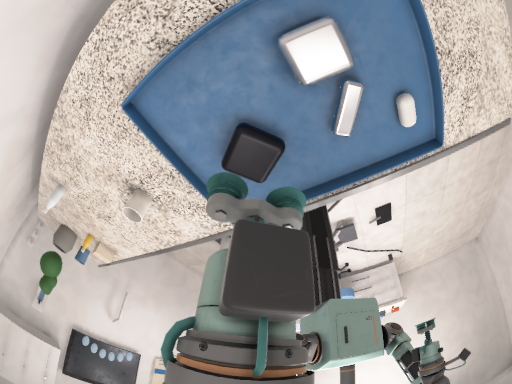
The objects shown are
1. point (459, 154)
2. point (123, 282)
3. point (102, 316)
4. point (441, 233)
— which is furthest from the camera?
point (441, 233)

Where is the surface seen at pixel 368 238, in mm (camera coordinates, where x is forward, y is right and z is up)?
(2283, 1497, -619)

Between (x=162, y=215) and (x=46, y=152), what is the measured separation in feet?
2.308

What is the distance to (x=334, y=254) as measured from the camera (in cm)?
100.4

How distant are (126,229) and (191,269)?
2631 millimetres

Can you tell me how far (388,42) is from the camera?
27.5cm

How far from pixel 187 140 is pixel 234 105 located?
6.47 inches

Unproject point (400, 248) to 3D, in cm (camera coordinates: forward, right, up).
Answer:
(247.5, 230.9, -90.3)

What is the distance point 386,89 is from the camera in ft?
1.159

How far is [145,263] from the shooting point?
8.022ft

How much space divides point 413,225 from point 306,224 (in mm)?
2107

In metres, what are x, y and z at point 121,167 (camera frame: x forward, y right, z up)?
(0.587, -0.479, 0.087)

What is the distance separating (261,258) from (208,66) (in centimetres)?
43.4

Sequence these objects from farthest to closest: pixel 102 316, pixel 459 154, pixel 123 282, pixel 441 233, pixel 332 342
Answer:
pixel 441 233
pixel 123 282
pixel 102 316
pixel 459 154
pixel 332 342

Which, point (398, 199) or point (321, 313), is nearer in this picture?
point (321, 313)

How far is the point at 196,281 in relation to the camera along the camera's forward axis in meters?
3.163

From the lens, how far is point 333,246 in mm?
1043

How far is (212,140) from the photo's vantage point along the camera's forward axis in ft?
1.624

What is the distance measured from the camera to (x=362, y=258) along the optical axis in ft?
8.745

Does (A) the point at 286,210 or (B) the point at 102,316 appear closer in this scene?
(A) the point at 286,210

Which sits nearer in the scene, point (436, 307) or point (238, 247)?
point (238, 247)

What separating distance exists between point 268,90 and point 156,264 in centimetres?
300.6

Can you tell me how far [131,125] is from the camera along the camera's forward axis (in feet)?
1.560
